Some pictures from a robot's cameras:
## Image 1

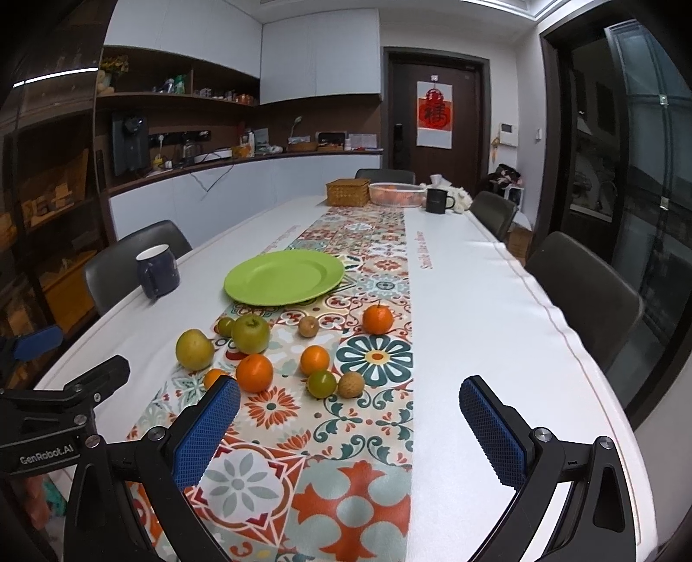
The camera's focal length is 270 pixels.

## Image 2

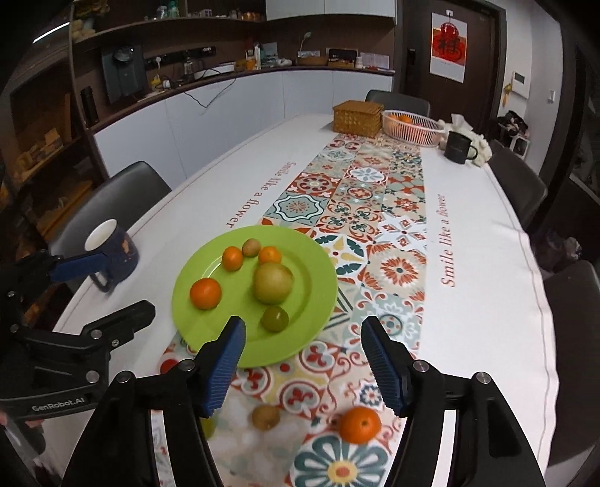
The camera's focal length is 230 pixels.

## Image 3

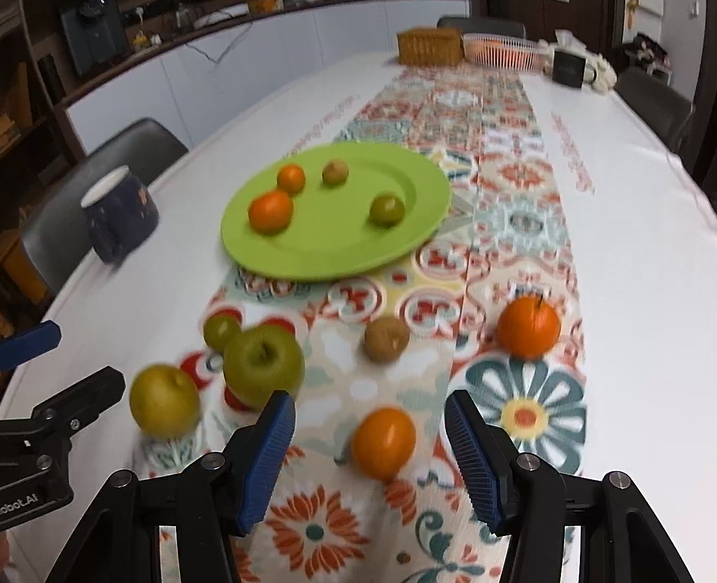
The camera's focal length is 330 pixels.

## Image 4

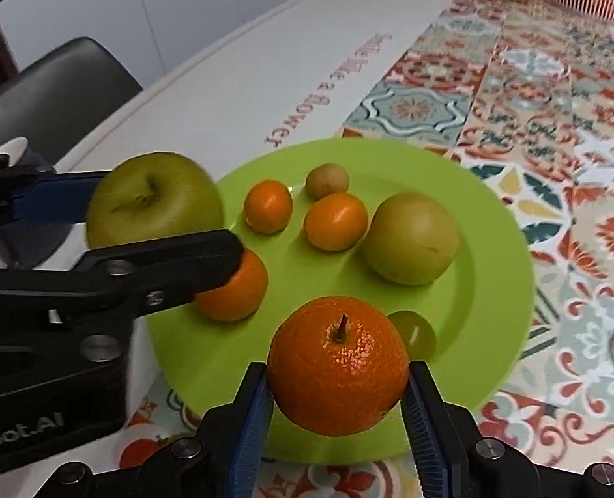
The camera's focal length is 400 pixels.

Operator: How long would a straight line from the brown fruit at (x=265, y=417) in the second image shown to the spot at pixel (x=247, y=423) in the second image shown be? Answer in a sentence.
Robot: The spot at pixel (x=247, y=423) in the second image shown lies at a distance from the brown fruit at (x=265, y=417) in the second image shown of about 35 mm.
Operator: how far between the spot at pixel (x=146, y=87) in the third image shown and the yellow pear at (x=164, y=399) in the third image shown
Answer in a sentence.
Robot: Measured point to point, the spot at pixel (x=146, y=87) in the third image shown and the yellow pear at (x=164, y=399) in the third image shown are 1115 mm apart.
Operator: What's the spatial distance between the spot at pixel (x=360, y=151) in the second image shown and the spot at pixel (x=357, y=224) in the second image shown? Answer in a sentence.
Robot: A string stretched from the spot at pixel (x=360, y=151) in the second image shown to the spot at pixel (x=357, y=224) in the second image shown would measure 348 mm.
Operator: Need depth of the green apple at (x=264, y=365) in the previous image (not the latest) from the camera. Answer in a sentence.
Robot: The camera is separated from the green apple at (x=264, y=365) in the previous image (not the latest) by 171 mm.
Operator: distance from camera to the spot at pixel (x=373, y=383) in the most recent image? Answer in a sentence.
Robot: Judging by eye, the spot at pixel (x=373, y=383) in the most recent image is 95 mm from the camera.
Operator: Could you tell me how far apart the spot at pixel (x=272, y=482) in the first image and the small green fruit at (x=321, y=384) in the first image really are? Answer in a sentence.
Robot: The real-world distance between the spot at pixel (x=272, y=482) in the first image and the small green fruit at (x=321, y=384) in the first image is approximately 108 mm.
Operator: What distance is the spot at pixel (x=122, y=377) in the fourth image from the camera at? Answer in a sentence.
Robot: Looking through the camera, the spot at pixel (x=122, y=377) in the fourth image is about 63 mm away.
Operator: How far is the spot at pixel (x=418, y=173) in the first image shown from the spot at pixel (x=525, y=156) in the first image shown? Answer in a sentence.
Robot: Measured in 3D, the distance from the spot at pixel (x=418, y=173) in the first image shown to the spot at pixel (x=525, y=156) in the first image shown is 1049 mm.
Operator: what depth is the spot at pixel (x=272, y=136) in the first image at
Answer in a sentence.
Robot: Looking through the camera, the spot at pixel (x=272, y=136) in the first image is about 2126 mm away.
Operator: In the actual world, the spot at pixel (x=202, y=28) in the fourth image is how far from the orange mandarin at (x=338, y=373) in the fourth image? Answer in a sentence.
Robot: The distance from the spot at pixel (x=202, y=28) in the fourth image to the orange mandarin at (x=338, y=373) in the fourth image is 1257 mm.
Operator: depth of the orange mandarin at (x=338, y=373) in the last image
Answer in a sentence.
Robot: Judging by eye, the orange mandarin at (x=338, y=373) in the last image is 95 mm from the camera.
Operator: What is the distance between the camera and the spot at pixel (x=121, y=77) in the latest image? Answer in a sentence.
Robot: From the lens, the spot at pixel (x=121, y=77) in the latest image is about 478 mm away.
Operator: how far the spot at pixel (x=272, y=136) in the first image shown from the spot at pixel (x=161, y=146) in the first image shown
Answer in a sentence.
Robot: Measured in 3D, the distance from the spot at pixel (x=272, y=136) in the first image shown to the spot at pixel (x=161, y=146) in the first image shown is 1205 mm.
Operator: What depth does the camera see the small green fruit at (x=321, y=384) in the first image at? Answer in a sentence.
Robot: The small green fruit at (x=321, y=384) in the first image sits 252 mm from the camera.
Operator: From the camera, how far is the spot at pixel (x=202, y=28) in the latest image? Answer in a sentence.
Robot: Judging by eye, the spot at pixel (x=202, y=28) in the latest image is 1078 mm from the camera.
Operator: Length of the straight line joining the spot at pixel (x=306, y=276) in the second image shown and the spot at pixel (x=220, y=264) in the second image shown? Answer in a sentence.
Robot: Between the spot at pixel (x=306, y=276) in the second image shown and the spot at pixel (x=220, y=264) in the second image shown, the distance is 131 mm.
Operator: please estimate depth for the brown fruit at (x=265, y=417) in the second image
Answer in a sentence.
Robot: The brown fruit at (x=265, y=417) in the second image has a depth from the camera of 176 mm.
